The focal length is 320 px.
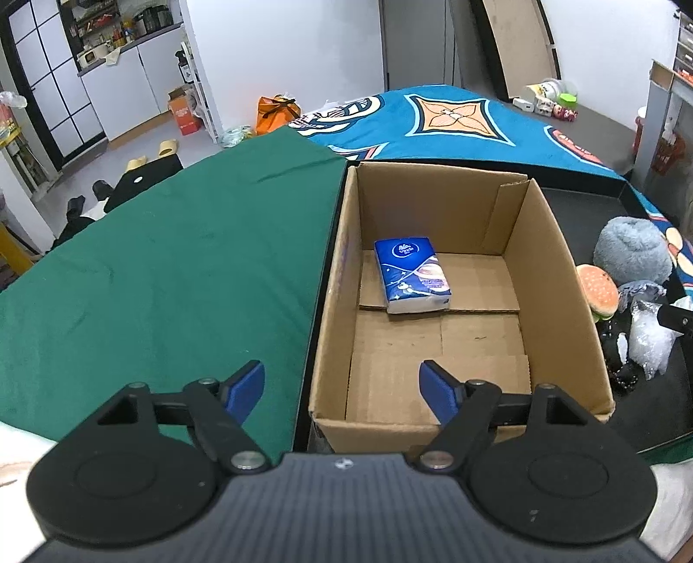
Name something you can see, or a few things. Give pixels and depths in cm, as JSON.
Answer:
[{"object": "green cloth", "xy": [164, 269], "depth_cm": 36.0}, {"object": "blue tissue pack", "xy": [412, 275], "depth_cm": 25.3}]

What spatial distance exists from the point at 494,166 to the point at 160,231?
46.2cm

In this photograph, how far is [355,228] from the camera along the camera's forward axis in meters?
0.244

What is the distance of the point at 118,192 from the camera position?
95.5cm

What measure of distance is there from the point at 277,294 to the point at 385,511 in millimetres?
279

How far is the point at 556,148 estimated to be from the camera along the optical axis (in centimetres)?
42.0

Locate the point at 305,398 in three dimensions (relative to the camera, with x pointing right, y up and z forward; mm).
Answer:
(-25, -75, 210)

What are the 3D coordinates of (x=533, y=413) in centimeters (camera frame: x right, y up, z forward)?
(5.2, -3.4, 7.2)

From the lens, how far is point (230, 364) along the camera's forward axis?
0.272 metres

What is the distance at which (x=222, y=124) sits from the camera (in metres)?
1.274

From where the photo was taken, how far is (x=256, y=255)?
0.351 m

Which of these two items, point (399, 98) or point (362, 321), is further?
point (399, 98)

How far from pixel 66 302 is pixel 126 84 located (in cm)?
232.5

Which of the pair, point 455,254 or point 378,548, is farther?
point 455,254

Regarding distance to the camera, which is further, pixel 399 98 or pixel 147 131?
pixel 147 131

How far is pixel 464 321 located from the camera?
0.254 meters

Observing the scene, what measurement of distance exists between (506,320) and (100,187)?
197.3 cm

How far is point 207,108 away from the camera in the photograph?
1346 mm
